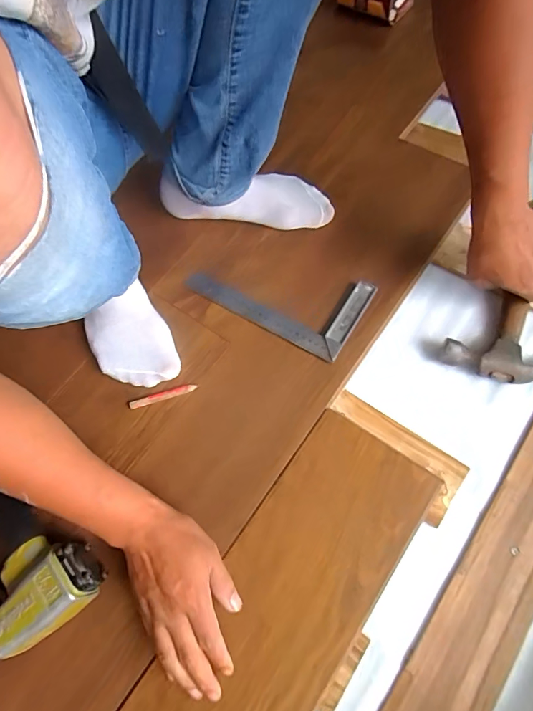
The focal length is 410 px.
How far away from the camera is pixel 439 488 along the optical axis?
18.61 inches

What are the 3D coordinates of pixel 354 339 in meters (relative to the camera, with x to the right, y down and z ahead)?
(0.114, -0.021, 0.535)

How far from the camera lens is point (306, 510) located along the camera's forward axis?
46.8 centimetres

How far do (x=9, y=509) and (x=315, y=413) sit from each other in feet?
1.227

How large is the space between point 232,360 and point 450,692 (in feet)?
1.376

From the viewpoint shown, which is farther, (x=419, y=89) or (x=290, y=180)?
(x=419, y=89)

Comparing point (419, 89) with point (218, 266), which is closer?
point (218, 266)

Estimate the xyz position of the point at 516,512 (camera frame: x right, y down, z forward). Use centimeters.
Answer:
(28.3, 17.8, 46.5)

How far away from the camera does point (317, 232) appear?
62.5 centimetres

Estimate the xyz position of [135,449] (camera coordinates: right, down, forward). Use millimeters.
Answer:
(-161, 115, 506)

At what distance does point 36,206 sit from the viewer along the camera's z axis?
0.199 m

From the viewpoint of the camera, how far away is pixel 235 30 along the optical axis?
383 mm

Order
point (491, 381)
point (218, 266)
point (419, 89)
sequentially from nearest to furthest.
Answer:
point (491, 381), point (218, 266), point (419, 89)

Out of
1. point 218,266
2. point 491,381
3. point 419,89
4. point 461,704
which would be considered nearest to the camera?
point 461,704

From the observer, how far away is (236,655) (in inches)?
16.29

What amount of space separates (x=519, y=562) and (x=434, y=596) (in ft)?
0.327

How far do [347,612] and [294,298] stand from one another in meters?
0.382

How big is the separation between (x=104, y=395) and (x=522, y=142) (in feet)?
1.818

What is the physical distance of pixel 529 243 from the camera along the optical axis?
0.463 meters

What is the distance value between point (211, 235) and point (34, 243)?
17.19 inches

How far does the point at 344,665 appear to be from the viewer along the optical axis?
0.418m

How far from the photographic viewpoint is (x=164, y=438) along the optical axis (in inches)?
19.89

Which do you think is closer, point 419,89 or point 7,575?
point 7,575
